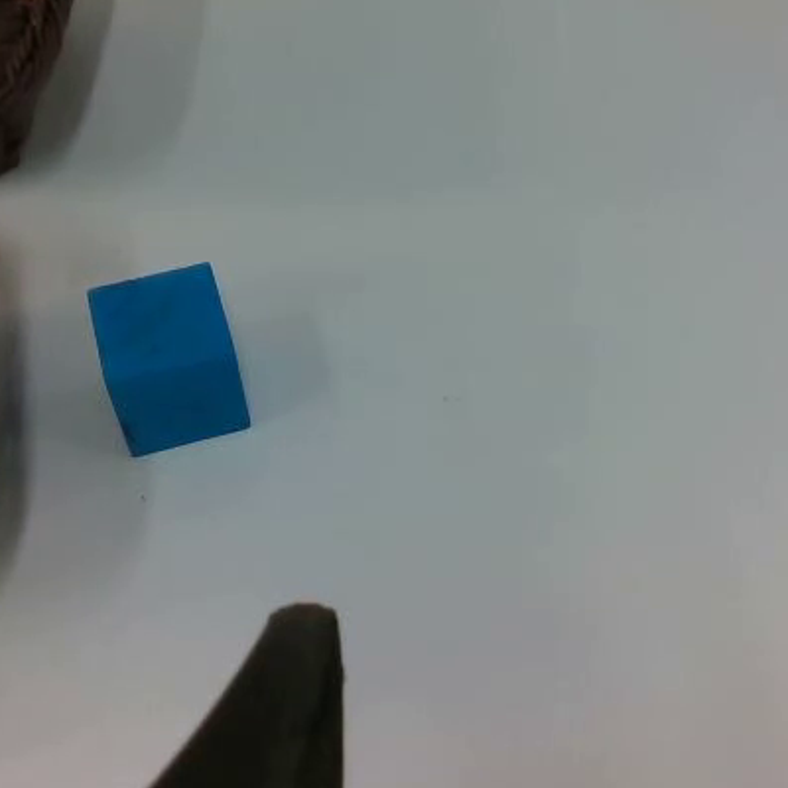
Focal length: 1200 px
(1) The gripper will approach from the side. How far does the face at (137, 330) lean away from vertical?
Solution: about 89°
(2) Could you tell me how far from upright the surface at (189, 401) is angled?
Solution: about 1°
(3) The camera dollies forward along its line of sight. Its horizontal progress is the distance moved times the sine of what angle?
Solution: about 38°
